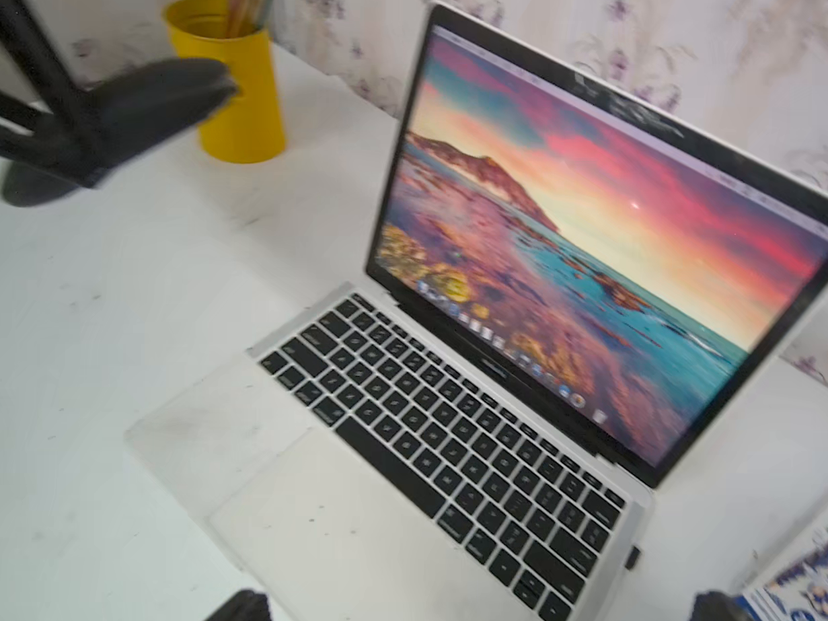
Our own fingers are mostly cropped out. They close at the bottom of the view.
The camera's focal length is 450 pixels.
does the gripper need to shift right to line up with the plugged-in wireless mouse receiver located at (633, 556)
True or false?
True
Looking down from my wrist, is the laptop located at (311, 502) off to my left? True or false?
True
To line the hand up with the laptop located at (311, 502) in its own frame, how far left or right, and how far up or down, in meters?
Move 0.10 m left and 0.12 m down.
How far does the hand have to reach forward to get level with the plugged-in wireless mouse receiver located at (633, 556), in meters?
Still 0.16 m.
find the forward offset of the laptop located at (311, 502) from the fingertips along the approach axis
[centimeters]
About 16 cm, forward only.
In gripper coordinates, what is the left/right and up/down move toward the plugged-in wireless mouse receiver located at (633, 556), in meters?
It's 0.11 m right and 0.16 m down.
